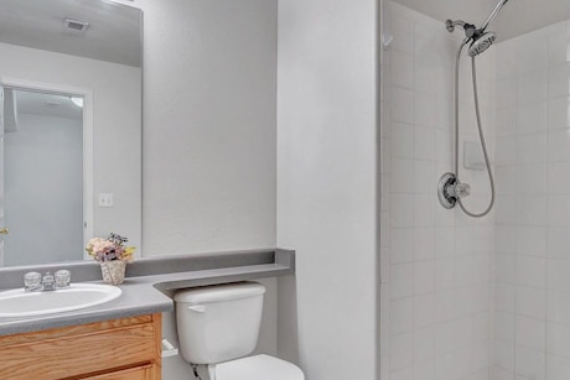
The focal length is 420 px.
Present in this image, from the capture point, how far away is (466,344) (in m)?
2.08

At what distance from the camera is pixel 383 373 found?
69.0 inches

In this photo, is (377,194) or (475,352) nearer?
(377,194)

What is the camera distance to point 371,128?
1.80 metres

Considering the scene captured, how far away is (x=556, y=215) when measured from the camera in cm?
193

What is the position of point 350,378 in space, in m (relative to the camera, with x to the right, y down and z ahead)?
(0.30, 0.86, 1.87)

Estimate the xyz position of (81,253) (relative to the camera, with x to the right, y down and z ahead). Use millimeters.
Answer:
(-905, 286, 1944)

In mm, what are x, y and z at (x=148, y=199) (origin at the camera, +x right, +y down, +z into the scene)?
(-660, 51, 2100)

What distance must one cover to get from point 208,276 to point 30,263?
28.8 inches

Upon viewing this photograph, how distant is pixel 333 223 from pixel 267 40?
45.3 inches

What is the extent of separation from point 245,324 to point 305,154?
0.92 metres

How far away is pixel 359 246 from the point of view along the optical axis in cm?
184

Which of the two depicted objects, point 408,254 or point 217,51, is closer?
point 408,254

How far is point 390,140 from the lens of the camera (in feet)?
6.03

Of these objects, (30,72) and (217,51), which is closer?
(30,72)

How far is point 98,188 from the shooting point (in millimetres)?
1984

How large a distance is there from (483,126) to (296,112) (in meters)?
1.02

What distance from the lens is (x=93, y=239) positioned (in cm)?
192

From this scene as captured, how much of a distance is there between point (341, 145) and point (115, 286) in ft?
3.84

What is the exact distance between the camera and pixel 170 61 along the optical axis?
2.17 metres

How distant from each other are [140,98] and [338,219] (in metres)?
1.11
